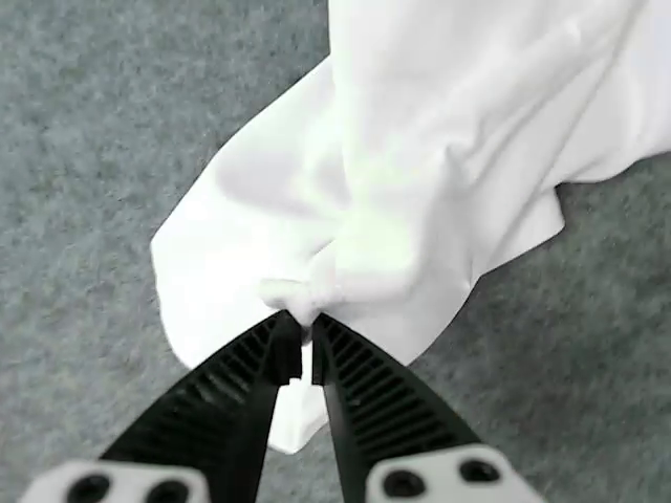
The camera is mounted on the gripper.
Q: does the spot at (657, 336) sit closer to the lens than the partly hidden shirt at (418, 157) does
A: no
